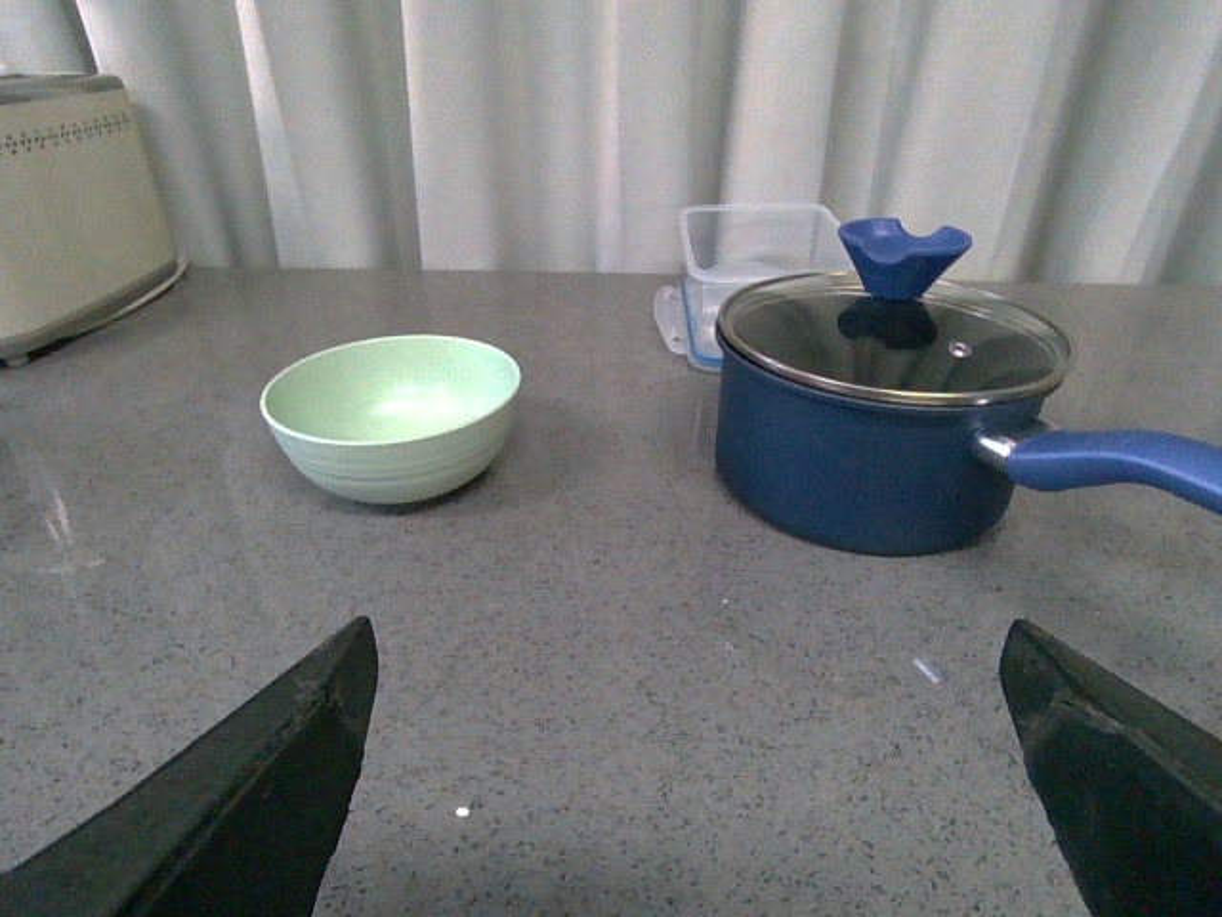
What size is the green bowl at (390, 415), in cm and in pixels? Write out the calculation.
Real size ≈ 12.2 cm
Edge pixels: (266, 420), (510, 420)
Apparent size = 510 - 266 = 244 px
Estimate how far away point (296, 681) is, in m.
0.084
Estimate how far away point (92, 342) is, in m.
0.610
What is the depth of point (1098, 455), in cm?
28.0
